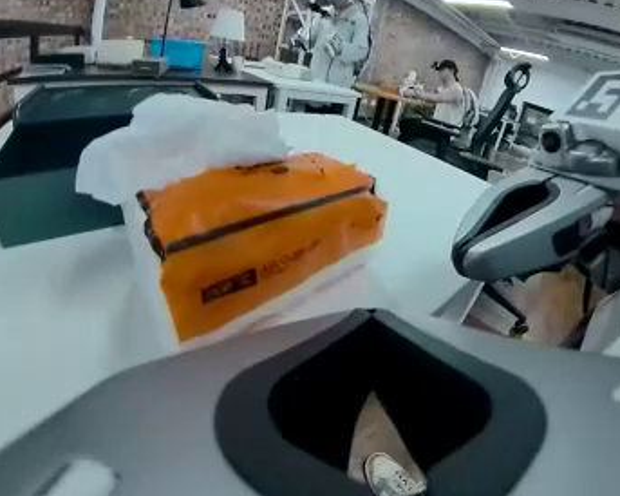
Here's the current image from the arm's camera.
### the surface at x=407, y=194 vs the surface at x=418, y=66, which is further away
The surface at x=418, y=66

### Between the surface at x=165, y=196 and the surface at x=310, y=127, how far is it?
Approximately 20.1 inches

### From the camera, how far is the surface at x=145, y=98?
Approximately 11.6 inches

